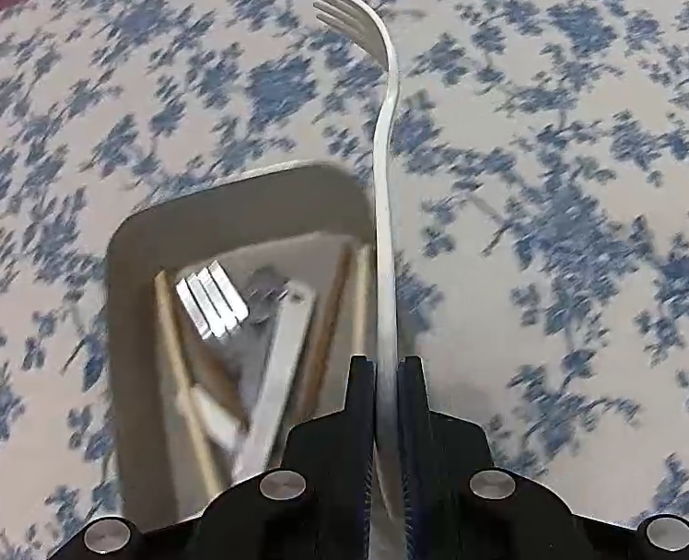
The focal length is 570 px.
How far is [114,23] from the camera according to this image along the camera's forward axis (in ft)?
1.430

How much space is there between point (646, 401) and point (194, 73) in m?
0.357

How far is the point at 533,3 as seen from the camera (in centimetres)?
38.6

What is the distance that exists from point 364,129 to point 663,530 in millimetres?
298

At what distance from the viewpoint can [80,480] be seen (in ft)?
0.803

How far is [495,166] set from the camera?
310 mm

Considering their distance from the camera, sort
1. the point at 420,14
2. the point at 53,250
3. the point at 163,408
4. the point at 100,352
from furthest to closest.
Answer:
the point at 420,14 → the point at 53,250 → the point at 100,352 → the point at 163,408

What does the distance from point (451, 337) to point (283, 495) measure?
19.1 centimetres

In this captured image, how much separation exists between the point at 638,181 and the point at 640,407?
0.448ft

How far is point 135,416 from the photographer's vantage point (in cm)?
22.7

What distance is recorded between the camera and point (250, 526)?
0.076m

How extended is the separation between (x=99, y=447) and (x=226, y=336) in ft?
0.284

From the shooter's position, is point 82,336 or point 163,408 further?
point 82,336

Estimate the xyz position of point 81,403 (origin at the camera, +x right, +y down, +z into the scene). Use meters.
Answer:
(-0.135, 0.065, 0.264)

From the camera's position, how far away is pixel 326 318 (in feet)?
0.889

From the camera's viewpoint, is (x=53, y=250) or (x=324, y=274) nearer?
(x=324, y=274)

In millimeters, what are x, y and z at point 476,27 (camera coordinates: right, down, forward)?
(95, -184, 376)

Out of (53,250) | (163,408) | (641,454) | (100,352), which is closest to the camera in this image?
(641,454)

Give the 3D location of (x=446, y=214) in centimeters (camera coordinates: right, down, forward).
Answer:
(5.4, -3.5, 29.8)

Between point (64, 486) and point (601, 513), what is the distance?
24.9 cm

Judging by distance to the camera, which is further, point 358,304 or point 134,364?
point 358,304

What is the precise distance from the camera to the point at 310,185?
261mm

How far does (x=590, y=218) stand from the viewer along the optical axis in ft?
0.938
